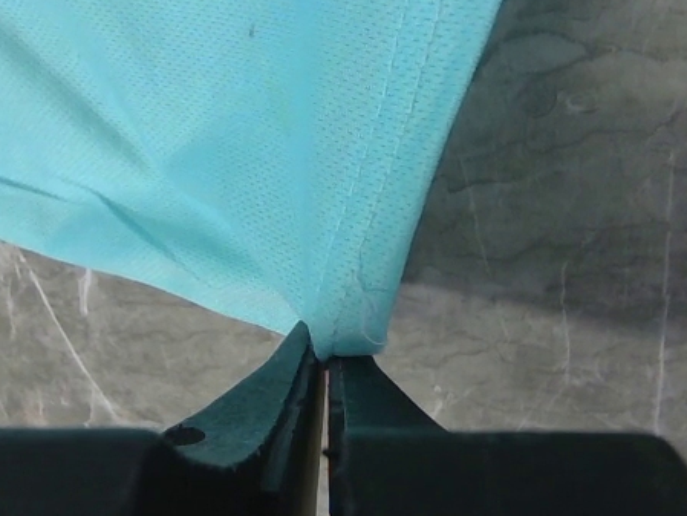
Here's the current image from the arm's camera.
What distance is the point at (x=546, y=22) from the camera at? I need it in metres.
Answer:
0.119 metres
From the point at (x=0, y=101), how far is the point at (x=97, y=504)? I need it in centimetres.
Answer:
18.0 centimetres
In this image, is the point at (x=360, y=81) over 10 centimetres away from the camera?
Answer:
yes
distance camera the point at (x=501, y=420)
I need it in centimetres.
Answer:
17.9 centimetres
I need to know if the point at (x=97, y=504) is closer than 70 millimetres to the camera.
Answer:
yes
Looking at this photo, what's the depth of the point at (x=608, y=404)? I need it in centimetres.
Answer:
16.3 centimetres
